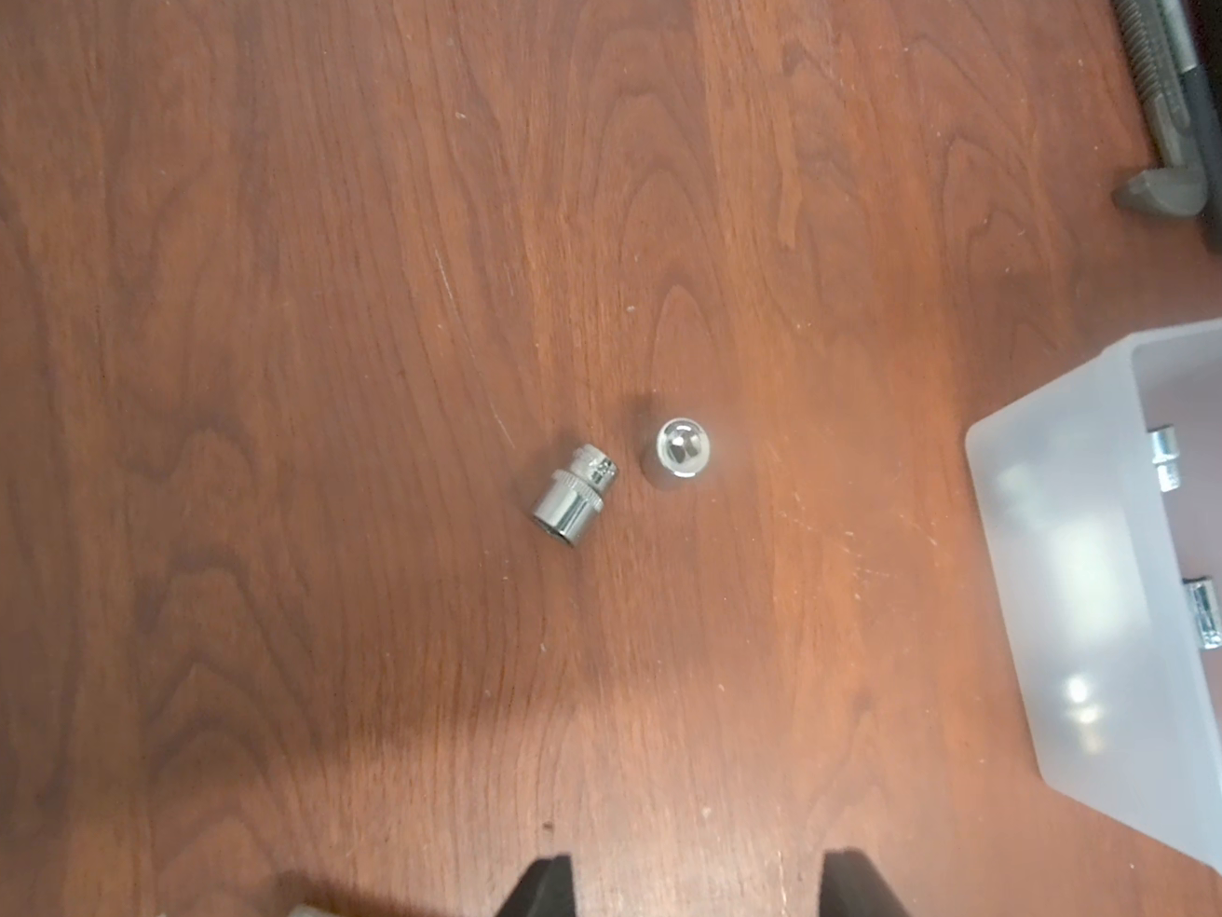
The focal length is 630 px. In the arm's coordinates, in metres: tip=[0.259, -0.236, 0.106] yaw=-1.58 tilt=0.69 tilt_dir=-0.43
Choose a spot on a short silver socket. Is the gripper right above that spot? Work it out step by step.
Short silver socket: pixel (570, 505)
Going straight down, the gripper lands at: (598, 750)
Gap right in the image ≈ -0.013 m
Gap up in the image ≈ 0.065 m
Image right, in the arm's axes = (cos(yaw), sin(yaw)) = (cos(-1.58), sin(-1.58)) = (-0.009, -1.000)
Image up, in the arm's axes = (-sin(yaw), cos(yaw)) = (1.000, -0.009)
Move = gap right × image right + gap up × image up = -0.013 × (-0.009, -1.000) + 0.065 × (1.000, -0.009) = (0.065, 0.012) m
Goal = tip + move = (0.259, -0.236) + (0.065, 0.012) = (0.324, -0.224) m
Length of the move = √(0.065² + 0.012²) = 0.066 m
Lined up (within 0.02 m)? 0.066 ≥ 0.02, so no
